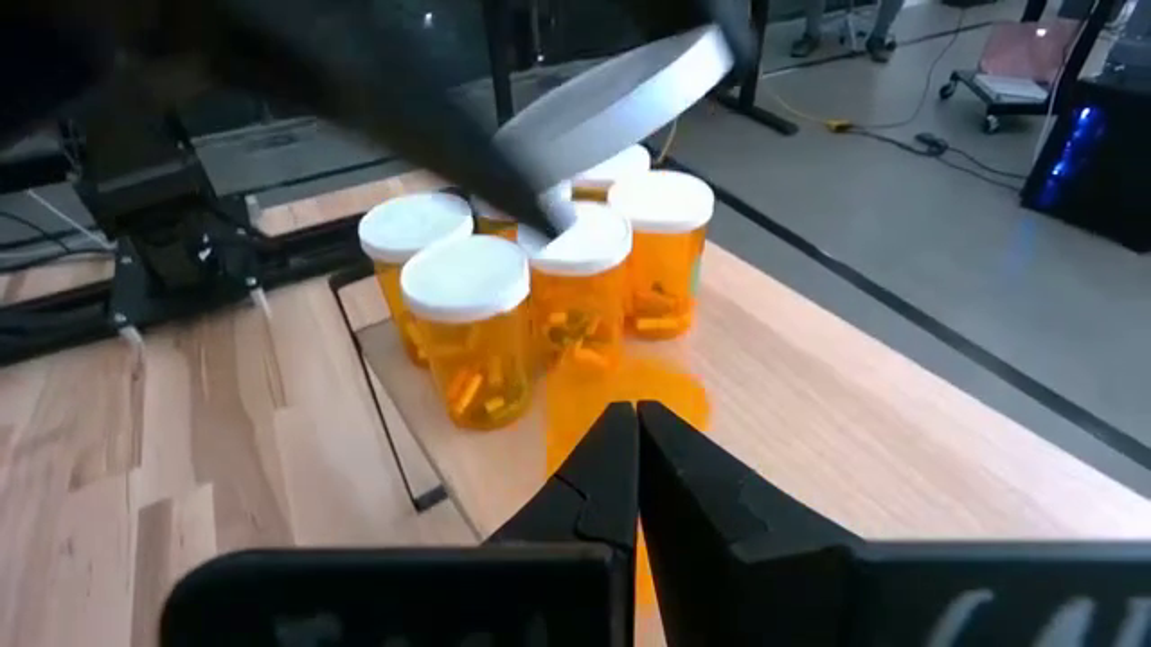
width of the white cap at (464,284) (inches): 1.7
the white cap at (464,284) z-depth (inches): 7.8
